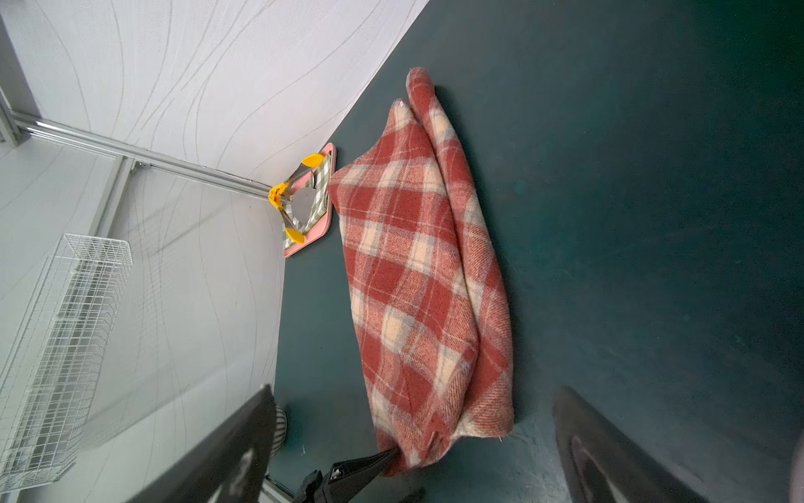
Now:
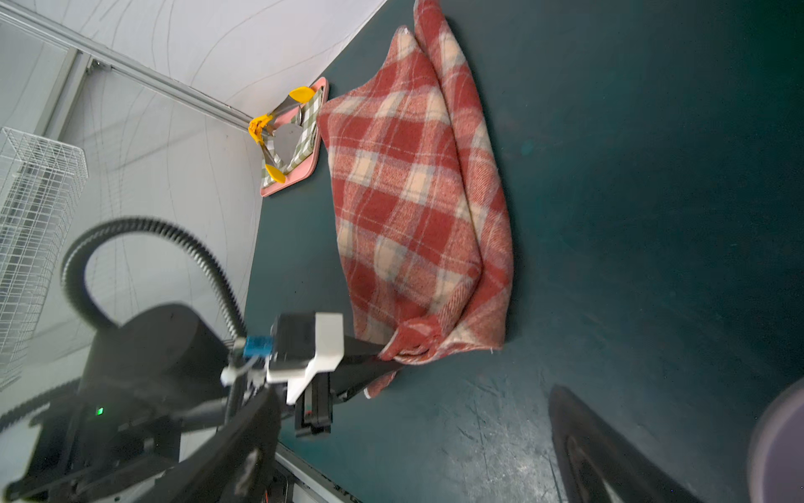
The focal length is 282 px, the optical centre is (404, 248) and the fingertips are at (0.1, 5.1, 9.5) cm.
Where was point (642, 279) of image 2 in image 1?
[653, 305]
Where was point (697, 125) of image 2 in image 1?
[677, 147]
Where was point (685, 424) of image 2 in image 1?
[728, 461]
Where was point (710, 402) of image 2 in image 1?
[750, 433]
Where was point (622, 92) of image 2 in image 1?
[600, 124]
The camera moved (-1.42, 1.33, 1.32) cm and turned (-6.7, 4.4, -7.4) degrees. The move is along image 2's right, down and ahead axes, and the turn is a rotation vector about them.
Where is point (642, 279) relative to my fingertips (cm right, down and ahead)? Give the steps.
Same point in image 1: (653, 305)
Lens distortion: small
With the camera's turn undone = (653, 305) rotated by (6.7, -4.4, 7.4) degrees = (606, 297)
Shift in x = 606 − 642 = -36 px
Pixels from centre = 606 − 404 = 202 px
Depth = (focal length × move right − pixels from centre × move ahead) / shift = (282 × (-1.42) − 202 × 1.32) / (-36) = (-400.44 − 266.64) / (-36) = -667.08 / (-36) = 18.5 cm
Right of the camera = (x − centre x) × depth / focal length = (642 − 404) × 18.5 / 282 = 15.6 cm
Down from the camera = (y − centre y) × depth / focal length = (279 − 248) × 18.5 / 282 = 2.0 cm
Offset = (right, down, depth) − fingertips = (15.6, 2.0, 18.5) − (0.1, 5.1, 9.5) = (15.5, -3.1, 9.0) cm
If I closed now, would that point be between the fingertips? no
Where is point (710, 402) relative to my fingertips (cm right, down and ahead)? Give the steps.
Same point in image 1: (750, 433)
Lens distortion: small
With the camera's turn undone = (750, 433) rotated by (6.7, -4.4, 7.4) degrees = (660, 412)
Shift in x = 660 − 710 = -50 px
Pixels from centre = 660 − 404 = 256 px
Depth = (focal length × move right − pixels from centre × move ahead) / shift = (282 × (-1.42) − 256 × 1.32) / (-50) = (-400.44 − 337.92) / (-50) = -738.36 / (-50) = 14.8 cm
Right of the camera ≈ 16.1 cm
Down from the camera ≈ 7.6 cm
Offset = (right, down, depth) − fingertips = (16.1, 7.6, 14.8) − (0.1, 5.1, 9.5) = (16.0, 2.5, 5.3) cm
If I closed now, would that point be between the fingertips? no
